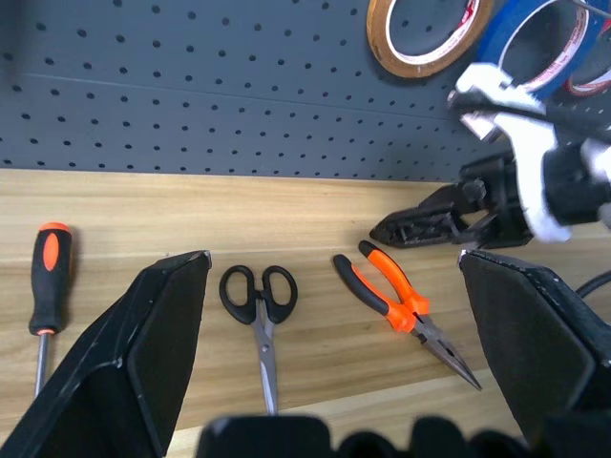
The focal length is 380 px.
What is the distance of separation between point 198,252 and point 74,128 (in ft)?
1.031

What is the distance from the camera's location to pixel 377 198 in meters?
0.470

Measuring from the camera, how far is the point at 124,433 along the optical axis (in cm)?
6.4

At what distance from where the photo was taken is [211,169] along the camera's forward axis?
1.365 ft

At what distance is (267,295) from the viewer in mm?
335

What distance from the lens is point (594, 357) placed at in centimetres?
6.1

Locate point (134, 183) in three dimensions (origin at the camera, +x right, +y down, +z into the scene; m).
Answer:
(-0.178, -0.050, 0.387)

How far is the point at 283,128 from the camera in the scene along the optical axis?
0.394 meters

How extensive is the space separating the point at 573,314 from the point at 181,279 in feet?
0.253

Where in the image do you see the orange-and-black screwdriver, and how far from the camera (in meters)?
(48, 277), 0.282 meters

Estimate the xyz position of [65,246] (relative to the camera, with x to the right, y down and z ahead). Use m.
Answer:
(-0.194, 0.011, 0.301)

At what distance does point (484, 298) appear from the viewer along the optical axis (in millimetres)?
95

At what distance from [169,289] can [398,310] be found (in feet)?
0.969

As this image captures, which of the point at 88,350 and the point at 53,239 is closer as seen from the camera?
the point at 88,350

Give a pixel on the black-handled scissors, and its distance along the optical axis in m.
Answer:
(259, 297), 0.334 m

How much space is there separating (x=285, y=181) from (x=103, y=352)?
39.6 cm

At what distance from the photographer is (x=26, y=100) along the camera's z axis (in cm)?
31.0

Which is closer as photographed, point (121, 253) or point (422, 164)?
point (121, 253)

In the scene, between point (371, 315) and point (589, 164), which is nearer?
point (589, 164)
